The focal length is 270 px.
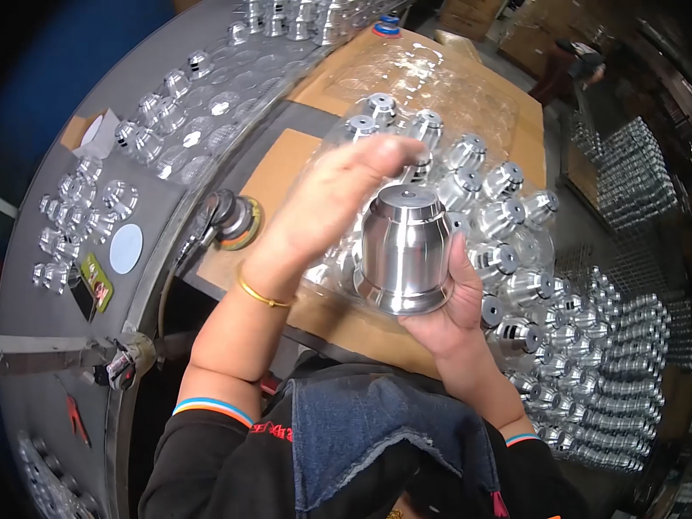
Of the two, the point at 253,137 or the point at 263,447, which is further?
the point at 253,137

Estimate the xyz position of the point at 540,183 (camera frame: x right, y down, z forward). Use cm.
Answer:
(62.4, -26.3, 67.7)

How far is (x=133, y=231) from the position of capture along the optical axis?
0.472m

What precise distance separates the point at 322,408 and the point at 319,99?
71.9cm

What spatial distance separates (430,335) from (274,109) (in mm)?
667

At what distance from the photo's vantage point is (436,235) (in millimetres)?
198

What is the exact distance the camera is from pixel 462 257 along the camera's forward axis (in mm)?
199

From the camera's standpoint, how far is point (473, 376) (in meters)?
0.227

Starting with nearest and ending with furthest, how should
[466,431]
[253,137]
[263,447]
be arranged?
[263,447] → [466,431] → [253,137]

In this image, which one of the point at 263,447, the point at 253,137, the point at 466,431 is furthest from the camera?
the point at 253,137

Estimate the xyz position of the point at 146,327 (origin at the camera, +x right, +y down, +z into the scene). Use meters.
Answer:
(-0.476, 0.148, 0.488)

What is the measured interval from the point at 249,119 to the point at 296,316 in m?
0.498

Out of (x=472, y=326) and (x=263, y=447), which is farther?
(x=472, y=326)

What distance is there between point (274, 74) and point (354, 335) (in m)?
0.736

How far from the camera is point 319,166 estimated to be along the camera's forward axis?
0.177 meters

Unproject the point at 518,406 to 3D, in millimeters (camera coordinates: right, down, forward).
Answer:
(221, 189, 253)

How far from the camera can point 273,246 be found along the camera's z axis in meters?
0.183

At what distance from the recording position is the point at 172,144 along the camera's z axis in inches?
21.04

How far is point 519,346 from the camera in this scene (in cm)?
38.1

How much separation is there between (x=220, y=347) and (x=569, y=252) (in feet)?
6.402

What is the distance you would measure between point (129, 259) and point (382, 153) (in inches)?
23.60

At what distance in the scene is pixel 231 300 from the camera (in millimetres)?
217
